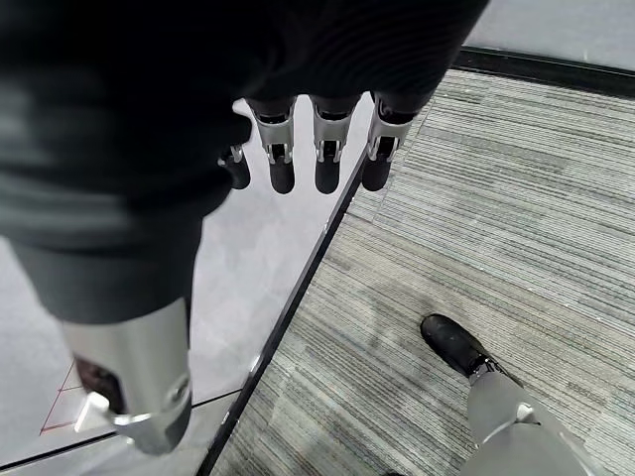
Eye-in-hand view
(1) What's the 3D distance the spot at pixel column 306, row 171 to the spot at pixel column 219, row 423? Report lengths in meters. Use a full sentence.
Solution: As the crow flies, the spot at pixel column 306, row 171 to the spot at pixel column 219, row 423 is 0.582 m.
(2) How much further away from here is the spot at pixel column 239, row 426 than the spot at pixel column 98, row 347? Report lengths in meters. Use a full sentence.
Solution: From the camera, the spot at pixel column 239, row 426 is more distant than the spot at pixel column 98, row 347 by 0.687 m.
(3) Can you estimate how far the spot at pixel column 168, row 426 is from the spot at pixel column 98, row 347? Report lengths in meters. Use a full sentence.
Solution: The segment joining the spot at pixel column 98, row 347 and the spot at pixel column 168, row 426 has a length of 0.036 m.
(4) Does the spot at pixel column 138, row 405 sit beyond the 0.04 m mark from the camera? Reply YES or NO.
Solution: YES.
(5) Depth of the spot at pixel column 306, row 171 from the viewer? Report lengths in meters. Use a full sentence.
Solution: The spot at pixel column 306, row 171 lies at roughly 0.553 m from the camera.
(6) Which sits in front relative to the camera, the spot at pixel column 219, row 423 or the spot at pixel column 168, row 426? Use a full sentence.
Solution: The spot at pixel column 219, row 423 and the spot at pixel column 168, row 426 differ in depth, and the closer of them is the spot at pixel column 168, row 426.
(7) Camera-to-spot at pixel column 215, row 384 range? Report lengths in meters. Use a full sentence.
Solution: The spot at pixel column 215, row 384 sits 0.617 m from the camera.
